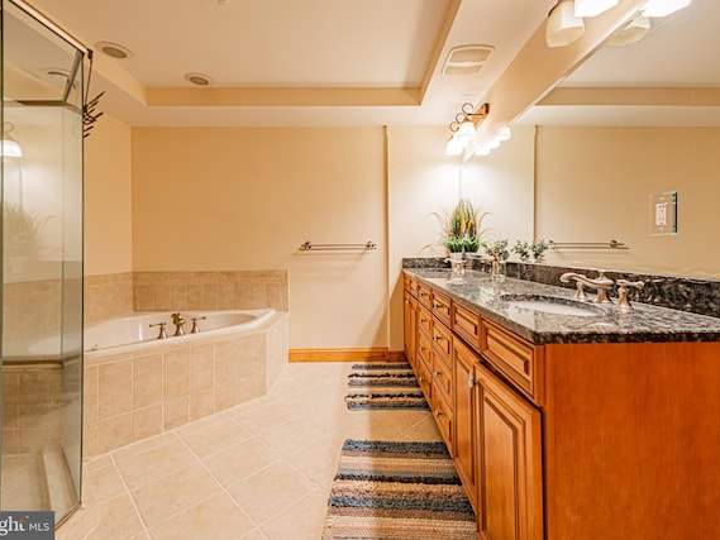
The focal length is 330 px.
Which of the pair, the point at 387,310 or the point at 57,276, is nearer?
the point at 57,276

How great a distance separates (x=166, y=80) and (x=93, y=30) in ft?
1.81

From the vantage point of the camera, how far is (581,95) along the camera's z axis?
1454 millimetres

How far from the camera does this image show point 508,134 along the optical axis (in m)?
2.18

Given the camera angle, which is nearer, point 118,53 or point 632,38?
point 632,38

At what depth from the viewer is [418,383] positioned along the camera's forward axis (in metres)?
2.53

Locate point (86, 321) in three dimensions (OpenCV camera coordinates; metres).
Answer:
(-2.19, 0.42, 2.76)

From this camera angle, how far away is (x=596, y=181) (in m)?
1.41

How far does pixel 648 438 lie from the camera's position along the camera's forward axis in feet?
2.42

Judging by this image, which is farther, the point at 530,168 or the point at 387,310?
the point at 387,310

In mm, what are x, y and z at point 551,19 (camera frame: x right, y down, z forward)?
(794, -1038, 1343)

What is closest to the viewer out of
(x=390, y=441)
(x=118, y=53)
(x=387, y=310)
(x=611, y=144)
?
(x=611, y=144)

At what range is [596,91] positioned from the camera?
1.36 m

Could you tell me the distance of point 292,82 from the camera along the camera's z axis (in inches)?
103

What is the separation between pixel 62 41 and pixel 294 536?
219cm

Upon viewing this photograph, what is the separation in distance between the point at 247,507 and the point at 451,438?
910 mm

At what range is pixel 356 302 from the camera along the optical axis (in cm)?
317

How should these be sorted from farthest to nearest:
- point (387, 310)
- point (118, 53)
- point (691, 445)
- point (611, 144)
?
point (387, 310)
point (118, 53)
point (611, 144)
point (691, 445)

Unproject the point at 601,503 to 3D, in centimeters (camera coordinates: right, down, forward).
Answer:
(56, 54, 74)

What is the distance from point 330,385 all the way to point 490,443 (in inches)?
69.5

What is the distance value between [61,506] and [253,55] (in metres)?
2.60

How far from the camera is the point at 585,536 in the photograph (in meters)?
0.73

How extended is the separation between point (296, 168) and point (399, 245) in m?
1.21
